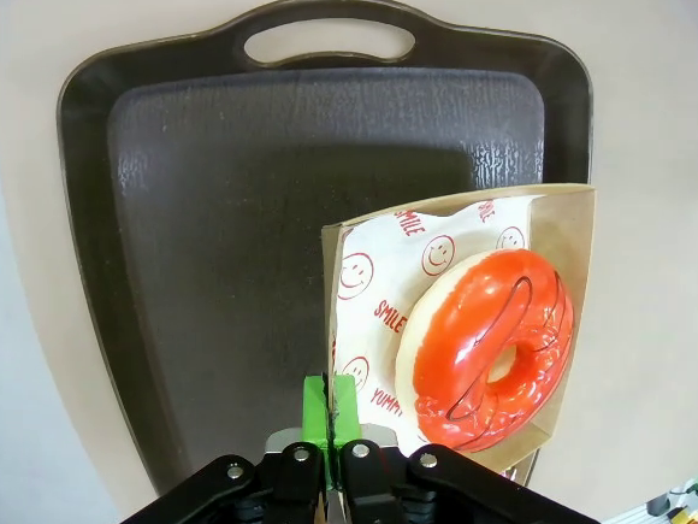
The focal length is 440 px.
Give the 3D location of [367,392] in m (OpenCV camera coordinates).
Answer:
(0.007, 0.050, 0.163)

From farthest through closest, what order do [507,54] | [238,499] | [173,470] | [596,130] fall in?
[173,470], [596,130], [507,54], [238,499]

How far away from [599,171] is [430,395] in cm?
20.2

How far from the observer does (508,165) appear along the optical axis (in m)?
0.24

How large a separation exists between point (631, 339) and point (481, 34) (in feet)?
0.89

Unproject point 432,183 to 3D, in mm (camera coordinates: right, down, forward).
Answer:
(48, -45, 243)

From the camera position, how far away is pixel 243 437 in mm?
286

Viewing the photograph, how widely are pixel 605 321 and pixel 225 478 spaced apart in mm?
309

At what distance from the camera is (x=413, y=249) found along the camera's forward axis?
0.16m

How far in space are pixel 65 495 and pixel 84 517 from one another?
0.03 m

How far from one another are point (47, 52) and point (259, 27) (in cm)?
13.4

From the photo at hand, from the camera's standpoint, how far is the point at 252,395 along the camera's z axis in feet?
0.90

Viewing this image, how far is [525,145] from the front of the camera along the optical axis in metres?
0.24

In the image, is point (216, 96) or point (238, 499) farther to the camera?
point (216, 96)

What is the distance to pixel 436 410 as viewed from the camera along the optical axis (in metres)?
0.16

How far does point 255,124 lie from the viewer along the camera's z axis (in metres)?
0.22

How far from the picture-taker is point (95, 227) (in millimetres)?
218

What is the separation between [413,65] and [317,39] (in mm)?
54

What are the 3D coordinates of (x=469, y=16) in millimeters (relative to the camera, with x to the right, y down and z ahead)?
(70, -141, 217)

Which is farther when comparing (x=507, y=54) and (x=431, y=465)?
(x=507, y=54)

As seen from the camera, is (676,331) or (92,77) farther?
(676,331)

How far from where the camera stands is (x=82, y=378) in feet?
0.86

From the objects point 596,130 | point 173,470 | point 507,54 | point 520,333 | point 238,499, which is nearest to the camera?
point 238,499
